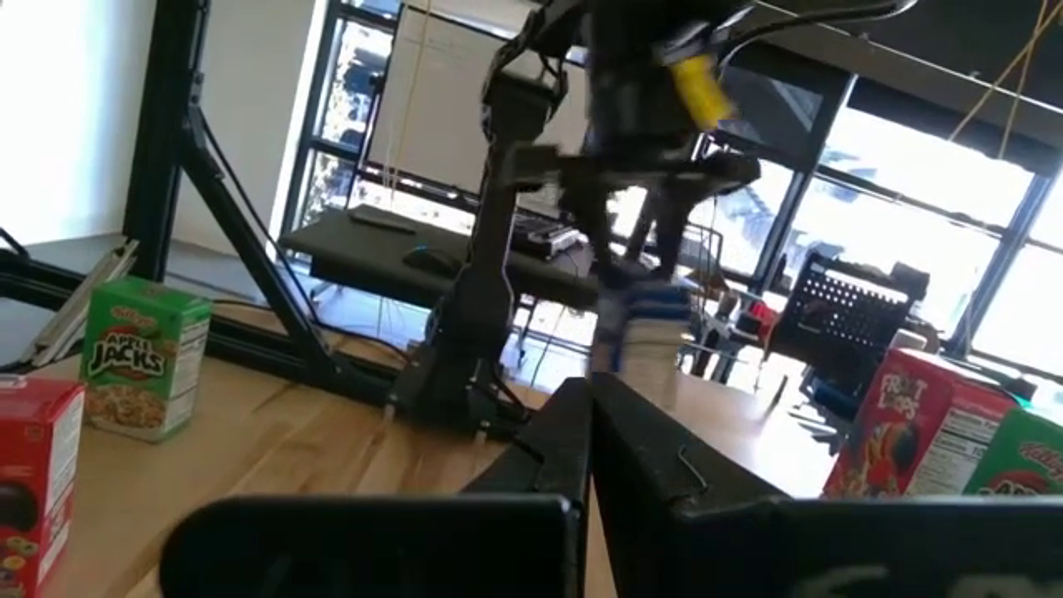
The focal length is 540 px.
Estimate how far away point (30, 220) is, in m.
2.64
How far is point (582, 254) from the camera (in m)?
1.20
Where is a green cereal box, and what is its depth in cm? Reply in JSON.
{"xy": [150, 321], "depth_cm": 42.3}
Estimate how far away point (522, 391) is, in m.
0.78
